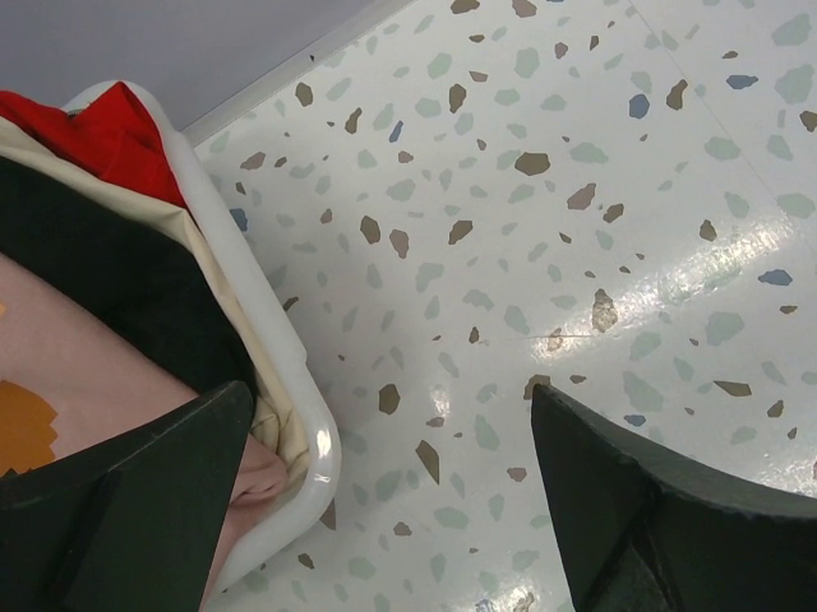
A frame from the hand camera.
Relative to the jaws, the side-to-side position of the organizer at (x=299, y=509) is 0.042 m to the left.
